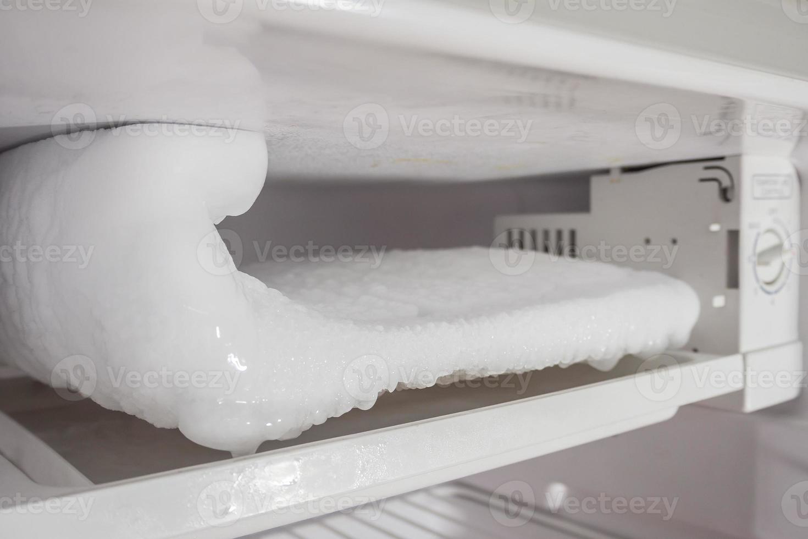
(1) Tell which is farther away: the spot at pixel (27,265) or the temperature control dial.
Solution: temperature control dial
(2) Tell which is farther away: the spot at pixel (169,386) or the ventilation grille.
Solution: ventilation grille
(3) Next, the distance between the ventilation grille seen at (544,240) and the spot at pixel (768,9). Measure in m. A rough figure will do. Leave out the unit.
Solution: 0.27
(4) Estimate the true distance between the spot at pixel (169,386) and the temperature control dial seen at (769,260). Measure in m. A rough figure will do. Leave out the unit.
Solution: 0.35
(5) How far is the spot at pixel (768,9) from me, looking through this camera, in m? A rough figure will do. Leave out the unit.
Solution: 0.38
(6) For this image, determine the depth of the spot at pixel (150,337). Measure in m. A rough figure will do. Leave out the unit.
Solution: 0.33
